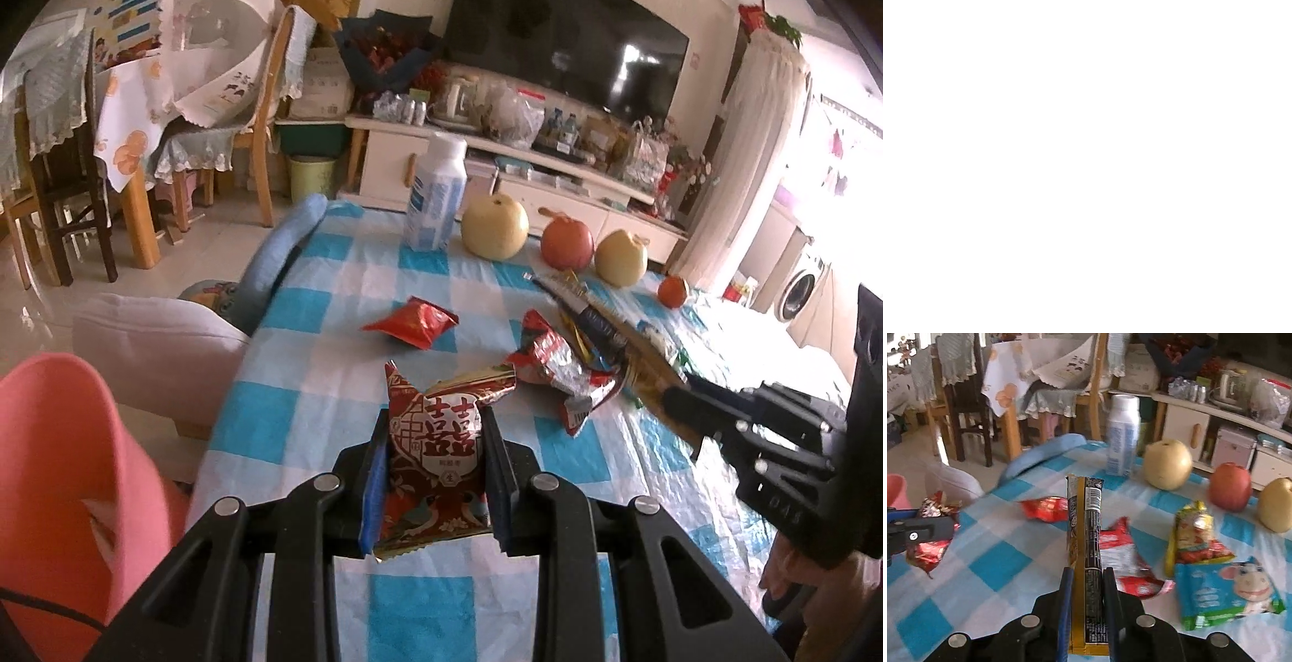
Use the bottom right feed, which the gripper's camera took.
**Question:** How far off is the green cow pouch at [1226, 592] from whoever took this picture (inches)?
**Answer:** about 7.2 in

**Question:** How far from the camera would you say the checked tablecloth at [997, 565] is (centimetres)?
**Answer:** about 24.1 cm

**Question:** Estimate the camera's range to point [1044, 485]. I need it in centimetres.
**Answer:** about 38.1 cm

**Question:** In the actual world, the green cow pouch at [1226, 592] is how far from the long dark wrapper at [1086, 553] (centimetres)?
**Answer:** about 15.2 cm

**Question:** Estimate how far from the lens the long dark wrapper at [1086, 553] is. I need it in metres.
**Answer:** about 0.128 m

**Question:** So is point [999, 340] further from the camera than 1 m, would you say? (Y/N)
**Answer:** Y

